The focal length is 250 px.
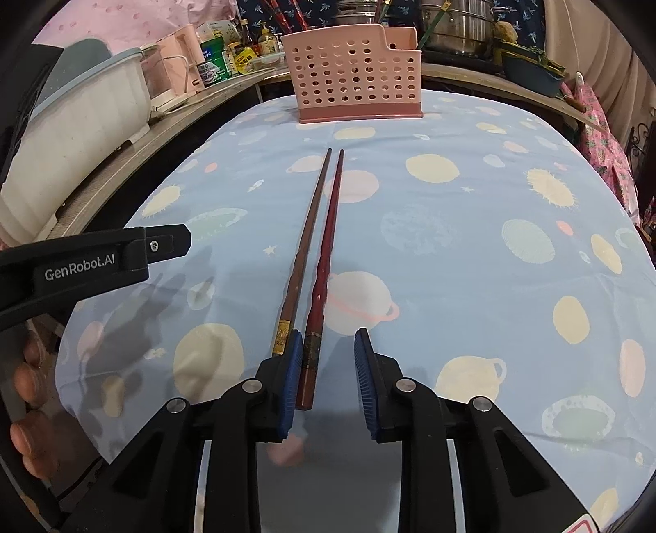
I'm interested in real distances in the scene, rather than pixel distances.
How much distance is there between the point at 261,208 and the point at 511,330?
20.7 centimetres

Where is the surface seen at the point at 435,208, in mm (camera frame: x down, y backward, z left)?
(-52, -178, -81)

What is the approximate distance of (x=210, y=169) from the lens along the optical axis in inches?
11.05

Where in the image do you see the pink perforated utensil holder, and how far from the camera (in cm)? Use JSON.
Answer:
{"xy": [354, 74], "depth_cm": 25.6}

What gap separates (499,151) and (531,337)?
0.23 meters

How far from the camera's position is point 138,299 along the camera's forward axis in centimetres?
17.0

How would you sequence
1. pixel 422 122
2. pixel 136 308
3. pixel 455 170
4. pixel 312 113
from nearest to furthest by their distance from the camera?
pixel 136 308
pixel 455 170
pixel 422 122
pixel 312 113

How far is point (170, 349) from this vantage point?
0.457 feet

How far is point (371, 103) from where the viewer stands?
29.0 cm

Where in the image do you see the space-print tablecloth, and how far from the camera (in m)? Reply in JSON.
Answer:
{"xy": [451, 213], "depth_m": 0.172}

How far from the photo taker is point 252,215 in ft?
0.67

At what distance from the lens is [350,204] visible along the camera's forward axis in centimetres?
19.2

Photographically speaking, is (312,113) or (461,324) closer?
(461,324)

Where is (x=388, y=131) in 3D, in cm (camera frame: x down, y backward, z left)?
(-17.3, -26.6, -7.0)

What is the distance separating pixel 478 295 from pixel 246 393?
131mm

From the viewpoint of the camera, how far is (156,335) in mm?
148

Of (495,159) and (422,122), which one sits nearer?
(495,159)

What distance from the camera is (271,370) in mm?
88

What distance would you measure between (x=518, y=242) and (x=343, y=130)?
239 millimetres
